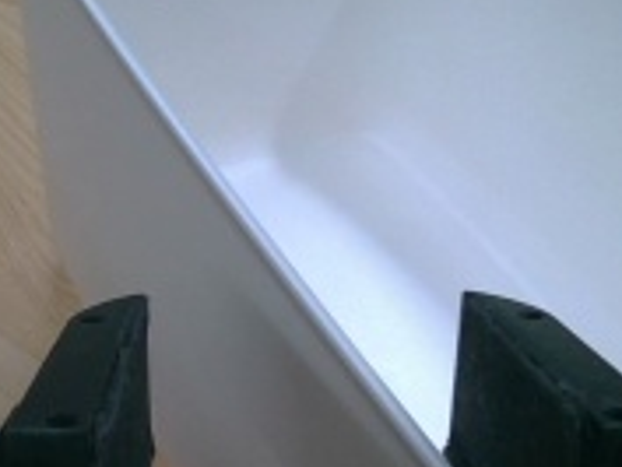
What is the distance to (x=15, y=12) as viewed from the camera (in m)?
0.374

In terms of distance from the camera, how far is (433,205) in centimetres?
31.2

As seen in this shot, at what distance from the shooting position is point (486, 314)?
91 mm

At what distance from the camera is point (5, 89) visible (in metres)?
0.338

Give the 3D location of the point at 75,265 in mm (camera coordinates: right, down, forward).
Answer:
(-82, 11, 259)

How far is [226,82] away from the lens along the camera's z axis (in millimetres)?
298

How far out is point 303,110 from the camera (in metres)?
0.320

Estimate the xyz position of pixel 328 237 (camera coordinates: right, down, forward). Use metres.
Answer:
(0.006, 0.002, 0.304)

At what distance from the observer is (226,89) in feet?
0.982

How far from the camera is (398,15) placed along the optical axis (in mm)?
301

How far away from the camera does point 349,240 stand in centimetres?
30.4

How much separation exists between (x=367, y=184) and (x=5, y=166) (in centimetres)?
14.9

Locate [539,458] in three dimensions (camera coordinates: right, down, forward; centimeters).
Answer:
(2.3, 2.3, 7.7)

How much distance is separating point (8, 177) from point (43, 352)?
0.087 m
